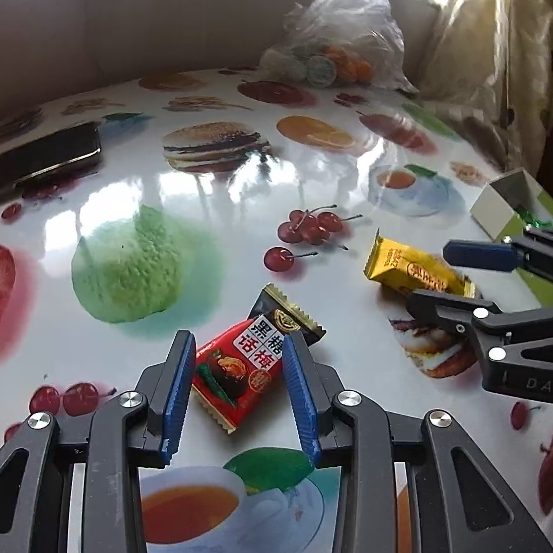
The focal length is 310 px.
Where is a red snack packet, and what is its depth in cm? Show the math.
Position in the image: (236, 365)
Endpoints: (224, 332), (274, 379)
Apparent span = √((274 - 224)² + (379 - 332)²) = 69 px
Real span ≈ 3.0 cm
Distance = focal length · real span / apparent span = 310 · 3.0 / 69 = 13.5 cm
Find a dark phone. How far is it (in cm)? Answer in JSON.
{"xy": [68, 150], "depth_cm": 23.0}
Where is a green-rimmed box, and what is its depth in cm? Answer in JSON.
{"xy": [499, 220], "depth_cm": 19.3}
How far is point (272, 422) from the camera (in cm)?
12.4
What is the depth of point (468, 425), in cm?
11.8
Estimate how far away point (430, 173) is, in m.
0.262
